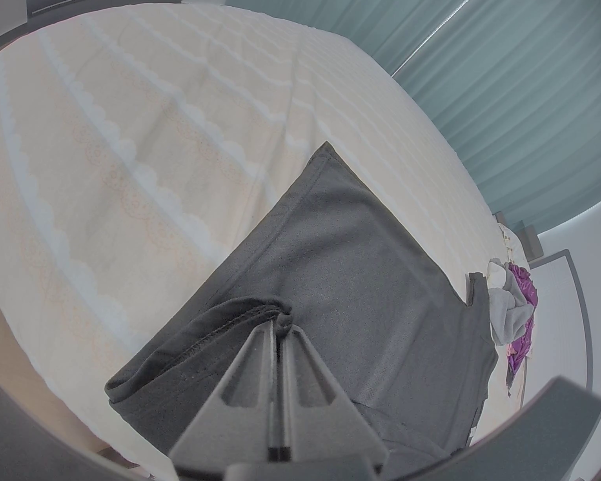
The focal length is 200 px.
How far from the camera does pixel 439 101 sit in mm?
1030

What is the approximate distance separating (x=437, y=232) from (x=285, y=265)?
334mm

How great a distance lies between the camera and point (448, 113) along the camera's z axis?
1053 millimetres

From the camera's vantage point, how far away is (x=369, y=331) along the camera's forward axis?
0.575 ft

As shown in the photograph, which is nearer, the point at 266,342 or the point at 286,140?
the point at 266,342

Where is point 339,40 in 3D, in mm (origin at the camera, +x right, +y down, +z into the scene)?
(206, -907, 677)

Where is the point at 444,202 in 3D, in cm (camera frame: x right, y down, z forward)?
(35.3, -8.6, 43.8)

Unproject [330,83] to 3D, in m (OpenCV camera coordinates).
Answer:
(0.067, -0.313, 0.342)

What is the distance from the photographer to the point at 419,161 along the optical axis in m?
0.43

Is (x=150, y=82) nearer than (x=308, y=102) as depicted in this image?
Yes

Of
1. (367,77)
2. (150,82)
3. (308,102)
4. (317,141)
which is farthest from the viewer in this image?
(367,77)

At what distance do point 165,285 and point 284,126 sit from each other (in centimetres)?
20.3

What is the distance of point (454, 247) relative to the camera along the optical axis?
0.38m

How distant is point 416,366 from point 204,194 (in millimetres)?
279

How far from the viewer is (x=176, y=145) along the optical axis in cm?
14.0

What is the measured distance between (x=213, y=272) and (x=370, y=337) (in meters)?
0.15

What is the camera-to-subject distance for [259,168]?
177mm

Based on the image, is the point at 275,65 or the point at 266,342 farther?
the point at 275,65

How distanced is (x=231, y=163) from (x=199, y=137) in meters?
0.04

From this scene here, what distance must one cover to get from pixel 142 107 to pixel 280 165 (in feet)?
0.47

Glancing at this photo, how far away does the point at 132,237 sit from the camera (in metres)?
0.10

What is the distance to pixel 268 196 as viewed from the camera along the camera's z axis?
0.561 ft

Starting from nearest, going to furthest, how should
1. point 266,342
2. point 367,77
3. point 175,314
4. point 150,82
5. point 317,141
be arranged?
point 266,342 < point 175,314 < point 150,82 < point 317,141 < point 367,77
